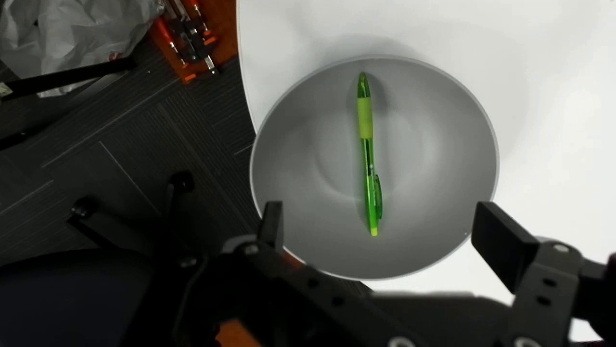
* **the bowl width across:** 16.7 centimeters
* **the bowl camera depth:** 28.7 centimeters
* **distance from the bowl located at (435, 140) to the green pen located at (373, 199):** 7.0 centimeters
